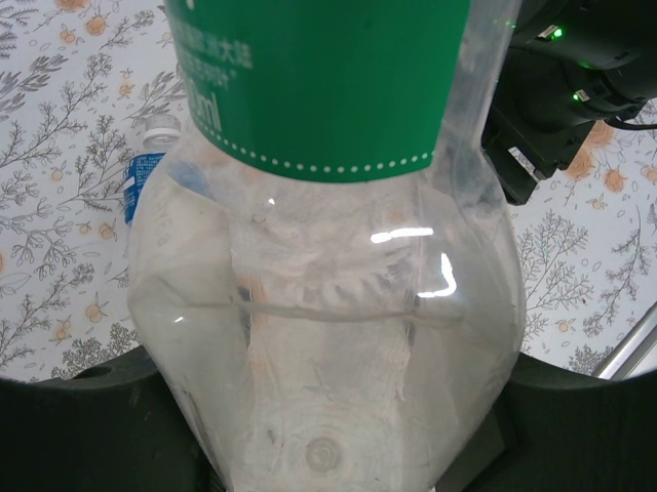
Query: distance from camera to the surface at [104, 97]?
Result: approximately 360 millimetres
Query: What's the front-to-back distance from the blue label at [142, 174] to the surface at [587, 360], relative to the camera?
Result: approximately 57 millimetres
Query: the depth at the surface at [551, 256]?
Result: approximately 358 millimetres
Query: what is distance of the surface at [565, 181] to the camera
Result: approximately 368 millimetres
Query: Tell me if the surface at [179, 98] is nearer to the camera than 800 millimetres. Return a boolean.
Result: true
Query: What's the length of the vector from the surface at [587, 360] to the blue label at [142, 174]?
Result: approximately 394 millimetres
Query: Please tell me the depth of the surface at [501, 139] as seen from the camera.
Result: approximately 270 millimetres
